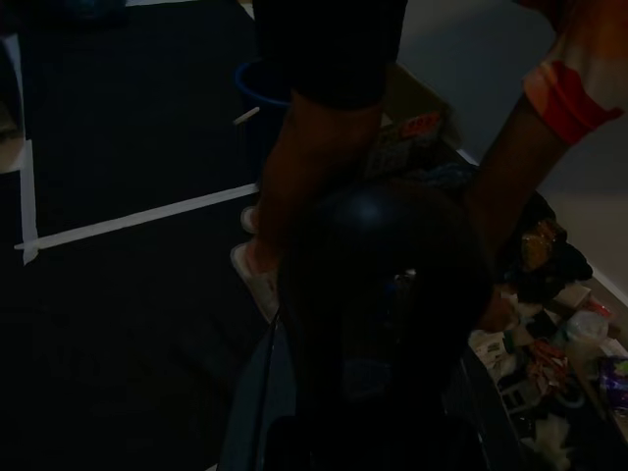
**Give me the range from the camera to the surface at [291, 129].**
55.4 cm

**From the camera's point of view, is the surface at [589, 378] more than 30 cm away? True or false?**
True

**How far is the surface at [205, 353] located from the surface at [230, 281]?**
16.1 cm

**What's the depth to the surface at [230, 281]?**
83.2 cm

